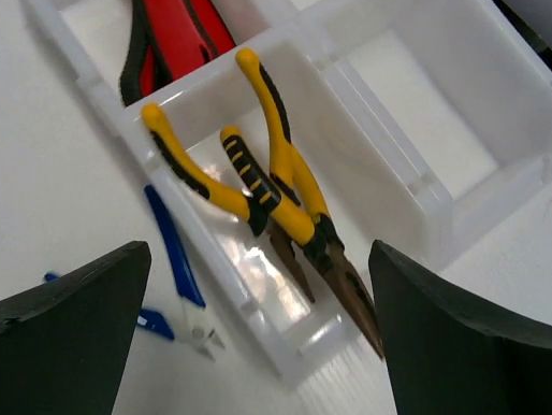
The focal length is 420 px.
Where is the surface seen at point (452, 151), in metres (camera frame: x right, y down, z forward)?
(0.138, -0.044, 0.327)

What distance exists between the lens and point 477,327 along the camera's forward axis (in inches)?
3.03

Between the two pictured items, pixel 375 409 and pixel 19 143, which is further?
pixel 19 143

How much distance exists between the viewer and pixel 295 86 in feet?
0.860

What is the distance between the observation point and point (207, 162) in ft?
0.992

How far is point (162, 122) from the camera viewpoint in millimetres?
215

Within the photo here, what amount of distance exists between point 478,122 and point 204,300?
0.244 metres

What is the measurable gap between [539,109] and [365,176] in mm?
125

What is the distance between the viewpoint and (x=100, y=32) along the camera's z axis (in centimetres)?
32.5

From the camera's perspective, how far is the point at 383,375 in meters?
0.283

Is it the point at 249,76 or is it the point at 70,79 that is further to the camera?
the point at 70,79

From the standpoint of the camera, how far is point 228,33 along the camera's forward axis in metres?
0.307

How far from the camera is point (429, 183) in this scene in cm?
23.4

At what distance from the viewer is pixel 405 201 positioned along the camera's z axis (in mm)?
239

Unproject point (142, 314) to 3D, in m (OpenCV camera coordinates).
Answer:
(-0.086, 0.069, 0.270)

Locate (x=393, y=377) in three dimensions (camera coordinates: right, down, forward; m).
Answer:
(0.035, 0.050, 0.124)

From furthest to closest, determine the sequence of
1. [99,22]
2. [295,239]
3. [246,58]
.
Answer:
[99,22] → [295,239] → [246,58]

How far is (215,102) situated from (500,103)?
0.655 ft

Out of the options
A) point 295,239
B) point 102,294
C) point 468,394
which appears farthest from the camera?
point 295,239

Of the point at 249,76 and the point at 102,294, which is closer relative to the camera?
the point at 102,294

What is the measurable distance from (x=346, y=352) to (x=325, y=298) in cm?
3.9

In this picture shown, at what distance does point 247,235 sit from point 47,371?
0.212m

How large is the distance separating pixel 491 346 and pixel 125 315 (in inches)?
4.02
